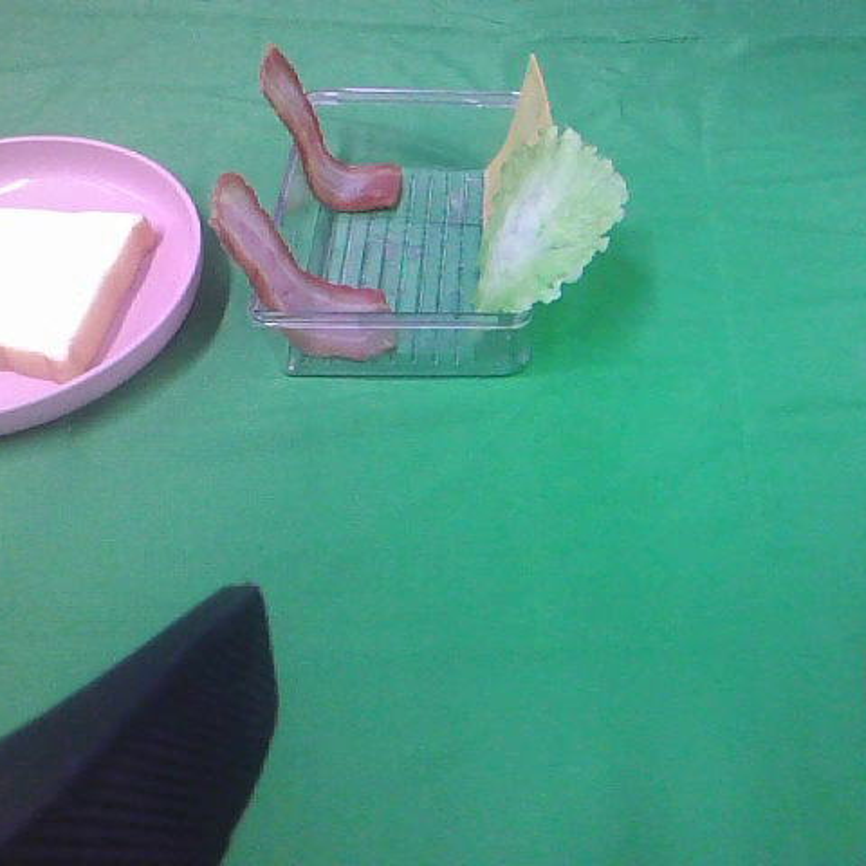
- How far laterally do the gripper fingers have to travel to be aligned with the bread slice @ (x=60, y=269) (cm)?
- 24 centimeters to the left.
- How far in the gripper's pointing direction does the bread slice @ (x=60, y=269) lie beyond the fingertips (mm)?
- Around 341 millimeters.
